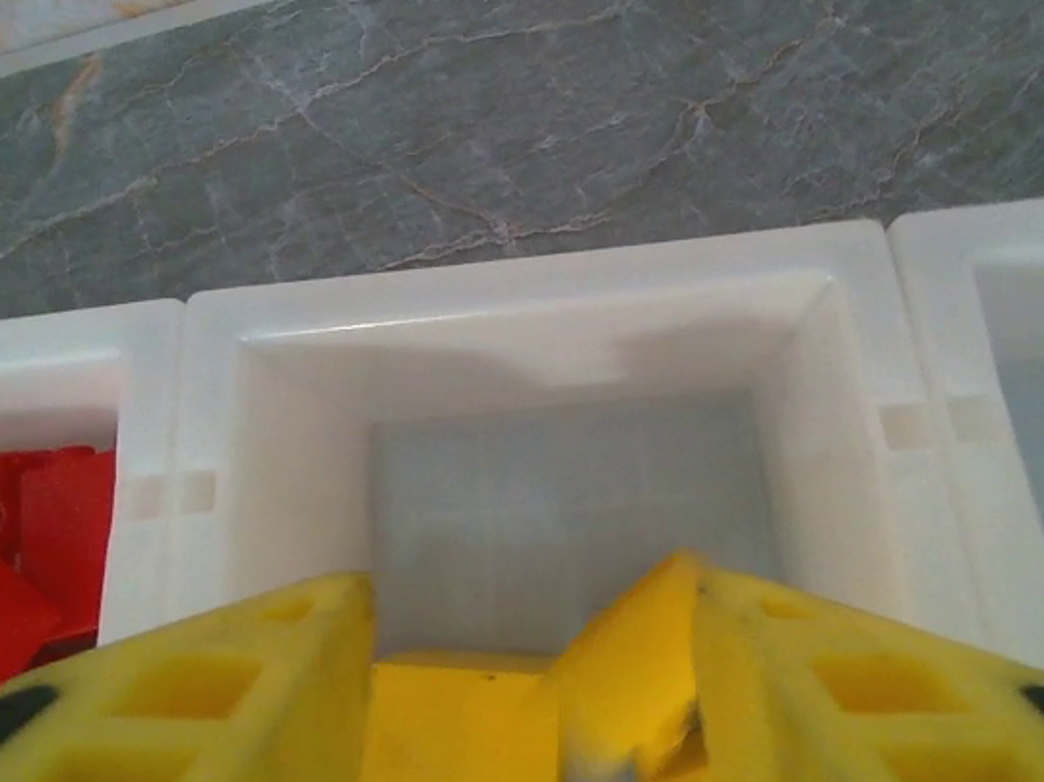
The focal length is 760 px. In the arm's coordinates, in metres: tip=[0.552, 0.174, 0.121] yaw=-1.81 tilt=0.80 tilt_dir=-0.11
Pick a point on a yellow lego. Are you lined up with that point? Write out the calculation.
Yellow lego: pixel (632, 678)
Spot straight below the gripper: (587, 600)
Error right in the image: about 0.011 m
Error up in the image: about -0.013 m
Image right, in the arm's axes = (cos(yaw), sin(yaw)) = (cos(-1.81), sin(-1.81)) = (-0.237, -0.972)
Image up, in the arm's axes = (-sin(yaw), cos(yaw)) = (0.972, -0.237)
Move = error right * image right + error up * image up = 0.011 * (-0.237, -0.972) + (-0.013) * (0.972, -0.237) = (-0.015, -0.008) m
Goal = tip + move = (0.552, 0.174) + (-0.015, -0.008) = (0.537, 0.166) m
Distance to move = sqrt((-0.015)^2 + (-0.008)^2) = 0.017 m
Lined up (within 0.02 m)? 0.017 < 0.02, so yes
